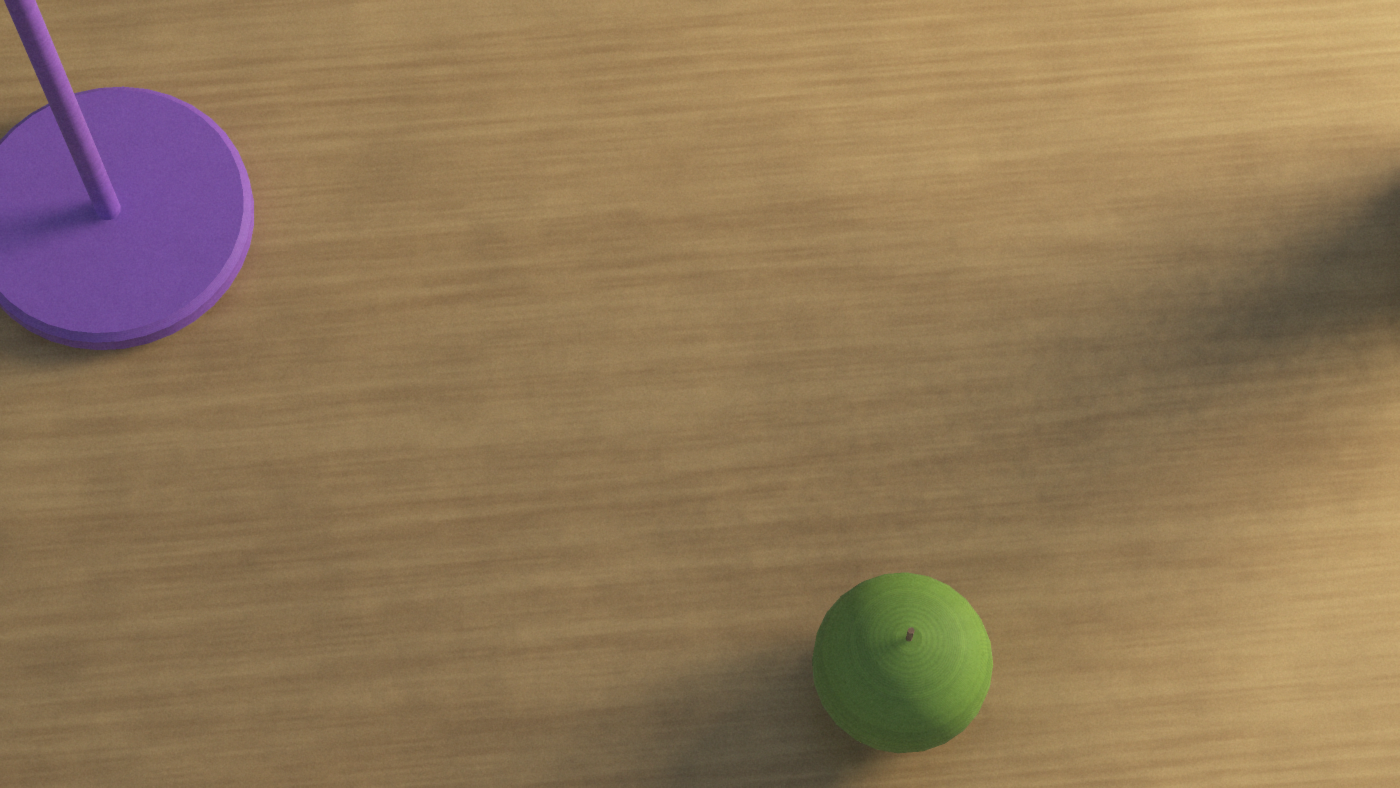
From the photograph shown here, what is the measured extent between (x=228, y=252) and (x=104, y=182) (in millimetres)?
59

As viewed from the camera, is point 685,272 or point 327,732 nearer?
point 327,732

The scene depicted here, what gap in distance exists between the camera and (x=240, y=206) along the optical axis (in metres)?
1.164

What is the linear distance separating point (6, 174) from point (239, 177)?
0.321ft

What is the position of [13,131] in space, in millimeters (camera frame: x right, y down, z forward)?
(-291, -111, 1175)

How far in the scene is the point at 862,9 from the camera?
47.98 inches

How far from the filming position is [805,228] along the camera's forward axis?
117.8cm

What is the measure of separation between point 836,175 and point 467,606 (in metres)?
0.246

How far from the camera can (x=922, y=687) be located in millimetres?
1041

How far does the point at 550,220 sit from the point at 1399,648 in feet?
1.285

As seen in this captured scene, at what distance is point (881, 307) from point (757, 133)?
0.316ft

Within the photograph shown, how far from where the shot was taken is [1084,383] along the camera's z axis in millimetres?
1153

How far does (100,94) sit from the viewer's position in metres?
1.183

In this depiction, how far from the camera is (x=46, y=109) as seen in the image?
1180mm

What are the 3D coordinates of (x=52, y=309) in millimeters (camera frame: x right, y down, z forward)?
(-267, -35, 1145)

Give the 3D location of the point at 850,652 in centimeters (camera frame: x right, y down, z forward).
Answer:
(5.7, 9.8, 104.8)

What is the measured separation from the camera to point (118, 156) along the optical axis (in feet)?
3.844

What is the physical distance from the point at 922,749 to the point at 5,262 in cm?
42.9

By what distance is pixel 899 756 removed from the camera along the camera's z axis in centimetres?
109.3

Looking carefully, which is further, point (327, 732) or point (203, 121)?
point (203, 121)
